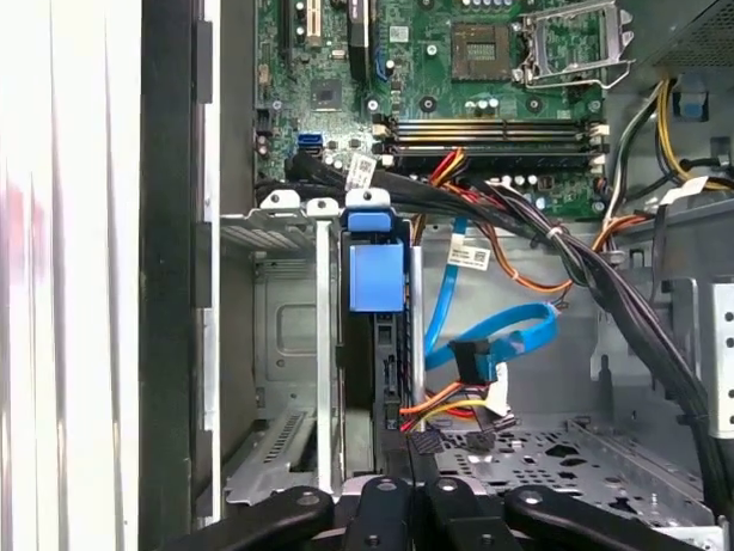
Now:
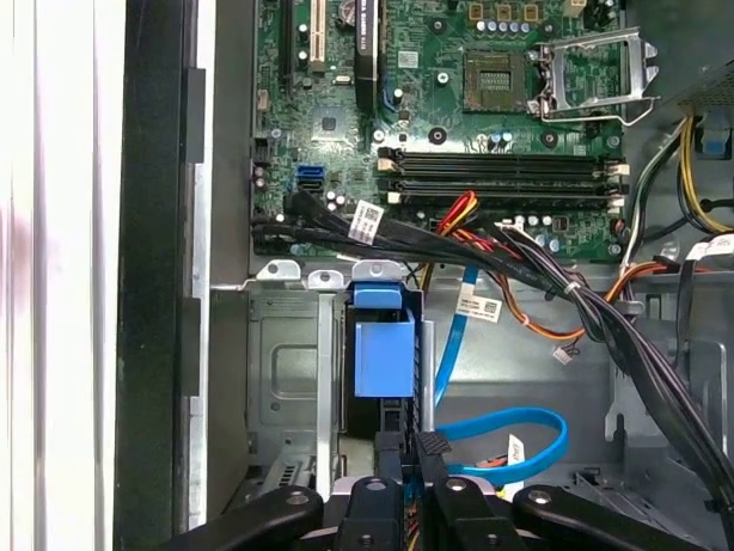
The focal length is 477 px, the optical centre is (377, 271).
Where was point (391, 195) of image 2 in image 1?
[385, 157]
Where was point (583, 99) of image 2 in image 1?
[565, 66]
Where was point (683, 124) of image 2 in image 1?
[659, 87]
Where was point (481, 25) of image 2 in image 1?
[466, 0]
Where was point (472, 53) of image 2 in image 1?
[459, 26]
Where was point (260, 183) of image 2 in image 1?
[262, 151]
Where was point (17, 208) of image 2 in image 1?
[36, 184]
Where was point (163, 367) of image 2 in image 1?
[179, 280]
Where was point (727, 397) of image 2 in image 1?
[699, 327]
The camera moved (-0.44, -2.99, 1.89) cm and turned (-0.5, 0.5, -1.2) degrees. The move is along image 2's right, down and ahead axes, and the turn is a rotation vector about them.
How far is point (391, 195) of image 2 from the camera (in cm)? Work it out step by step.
In image 1: (385, 157)
Lens distortion: small
Without the rotation = (385, 157) rotated by (0.5, -0.5, 1.2) degrees = (383, 153)
Disparity in y = 153 - 195 = -42 px
Pixels from centre = 153 - 271 = -118 px
Depth = (focal length * move down - pixels from centre * move ahead) / disparity = (477 * (-2.99) - (-118) * 1.89) / (-42) = (-1426.23 - (-223.02)) / (-42) = -1203.21 / (-42) = 28.6 cm
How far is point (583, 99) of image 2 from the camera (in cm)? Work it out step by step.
In image 1: (565, 66)
Lens distortion: small
Without the rotation = (565, 66) rotated by (0.5, -0.5, 1.2) degrees = (565, 66)
Disparity in y = 66 - 99 = -33 px
Pixels from centre = 66 - 271 = -205 px
Depth = (focal length * move down - pixels from centre * move ahead) / disparity = (477 * (-2.99) - (-205) * 1.89) / (-33) = (-1426.23 - (-387.45)) / (-33) = -1038.78 / (-33) = 31.5 cm
